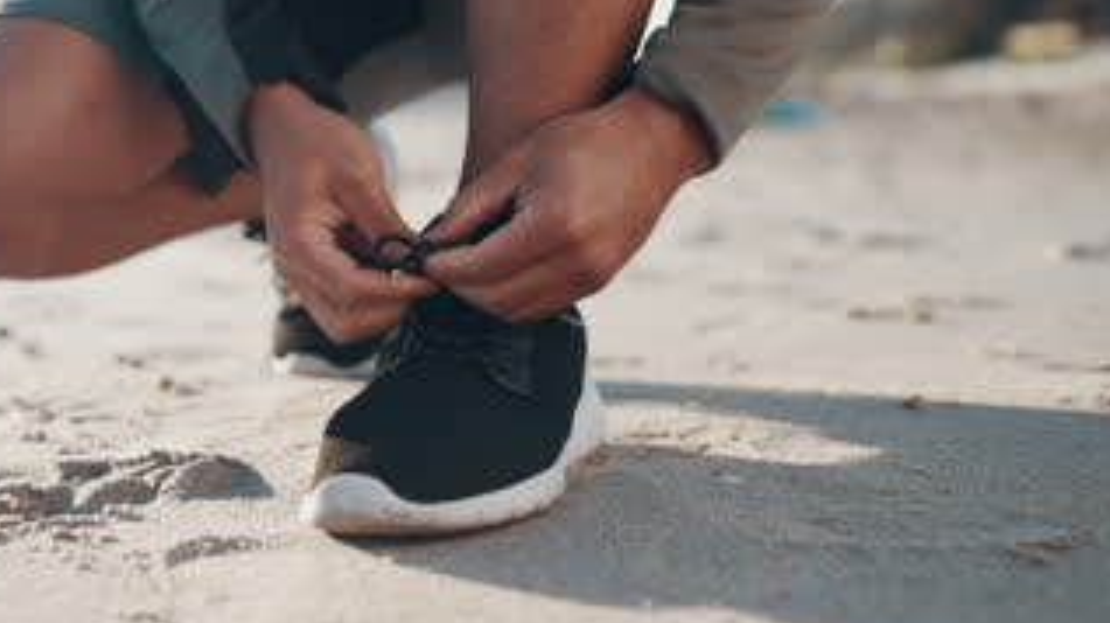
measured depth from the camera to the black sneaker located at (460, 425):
1.11 m
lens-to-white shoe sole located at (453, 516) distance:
1.08 m
